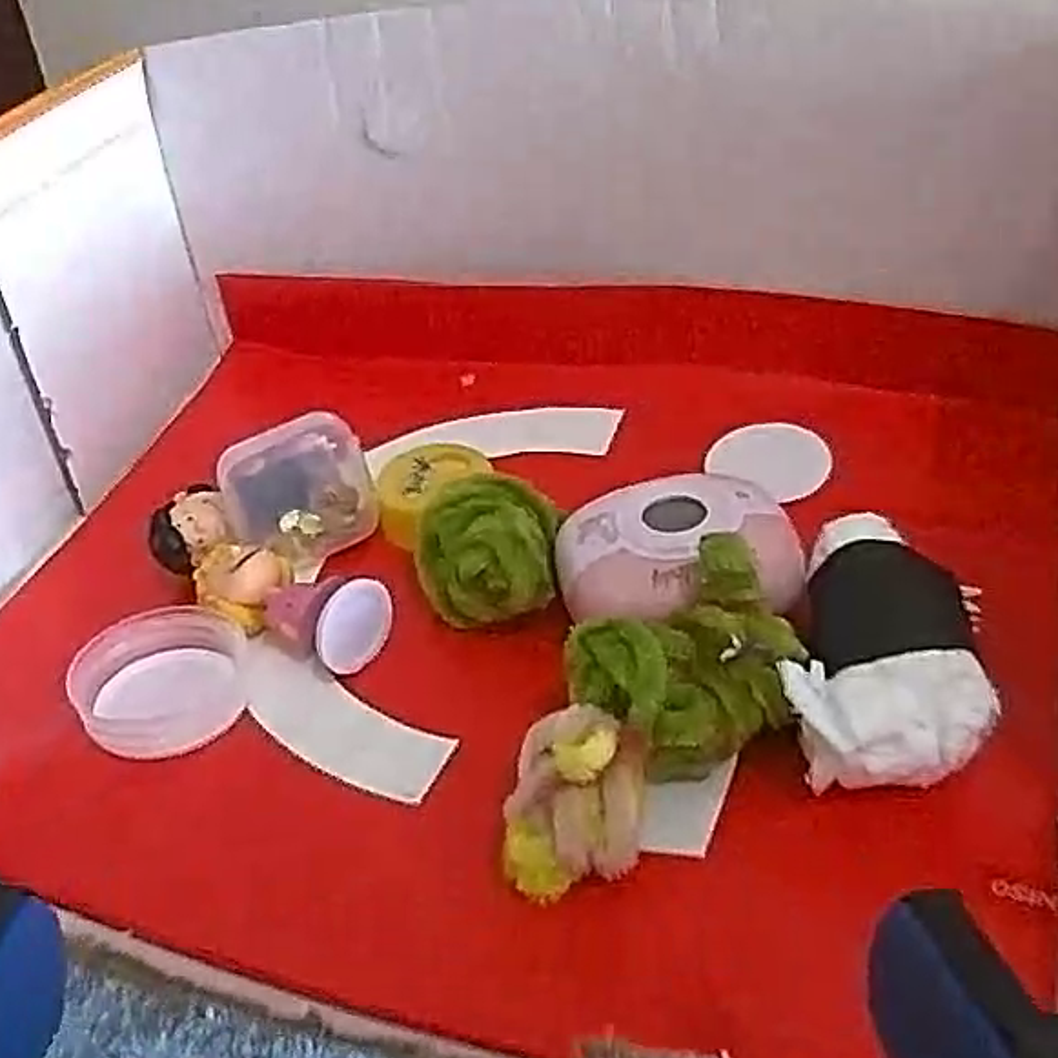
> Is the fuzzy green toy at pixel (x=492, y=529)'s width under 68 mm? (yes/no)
yes
